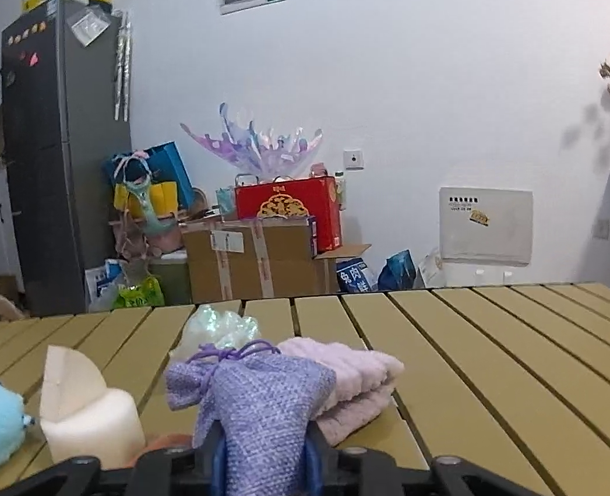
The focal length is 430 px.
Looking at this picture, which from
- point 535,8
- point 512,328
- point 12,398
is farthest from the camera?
point 535,8

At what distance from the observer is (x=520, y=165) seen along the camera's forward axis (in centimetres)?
177.9

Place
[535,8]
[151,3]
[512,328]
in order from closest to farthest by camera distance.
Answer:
1. [512,328]
2. [535,8]
3. [151,3]

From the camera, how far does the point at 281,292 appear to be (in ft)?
5.060

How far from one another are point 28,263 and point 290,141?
1.536 metres

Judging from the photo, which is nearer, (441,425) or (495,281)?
(441,425)

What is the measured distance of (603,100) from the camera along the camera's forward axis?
158.1 cm

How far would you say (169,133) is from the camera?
7.398 ft

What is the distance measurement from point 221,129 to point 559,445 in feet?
7.145

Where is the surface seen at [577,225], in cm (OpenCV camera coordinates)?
(126.0, -16.1, 172.6)

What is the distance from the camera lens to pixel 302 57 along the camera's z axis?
1.993 metres

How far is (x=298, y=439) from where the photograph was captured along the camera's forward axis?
10.8 centimetres

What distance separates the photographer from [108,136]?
7.011 ft

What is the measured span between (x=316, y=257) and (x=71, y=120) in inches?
55.47

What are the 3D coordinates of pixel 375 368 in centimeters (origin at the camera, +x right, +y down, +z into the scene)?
(4.1, 6.7, 23.7)

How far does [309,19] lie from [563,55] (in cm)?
121.8

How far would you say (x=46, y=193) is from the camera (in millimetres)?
1910

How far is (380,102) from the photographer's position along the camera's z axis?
75.87 inches

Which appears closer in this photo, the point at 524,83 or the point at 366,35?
the point at 524,83

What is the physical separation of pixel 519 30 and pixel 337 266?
1446mm

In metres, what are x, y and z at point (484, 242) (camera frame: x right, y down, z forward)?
(0.818, -0.050, 1.864)

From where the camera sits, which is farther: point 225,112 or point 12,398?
point 225,112

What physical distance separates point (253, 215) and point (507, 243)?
1132mm
